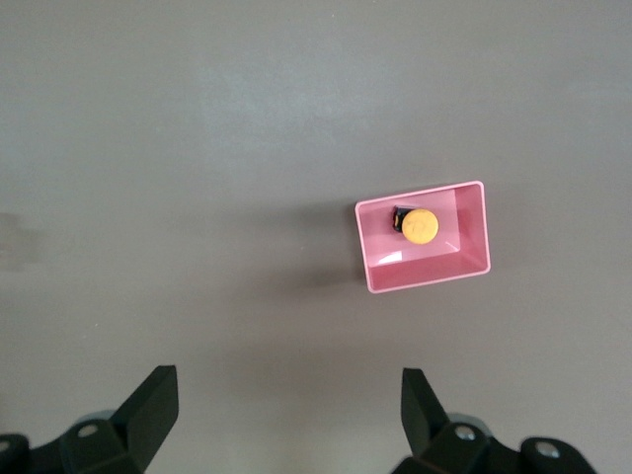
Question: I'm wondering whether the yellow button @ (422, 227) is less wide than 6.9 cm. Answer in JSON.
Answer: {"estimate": true}

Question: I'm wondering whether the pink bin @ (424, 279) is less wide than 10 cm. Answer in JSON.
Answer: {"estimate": false}

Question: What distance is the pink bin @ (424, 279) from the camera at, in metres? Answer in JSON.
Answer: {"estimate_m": 0.449}

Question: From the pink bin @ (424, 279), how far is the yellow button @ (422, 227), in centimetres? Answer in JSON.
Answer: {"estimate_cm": 7.1}

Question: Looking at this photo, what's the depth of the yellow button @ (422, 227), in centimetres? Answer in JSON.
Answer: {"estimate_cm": 41.5}

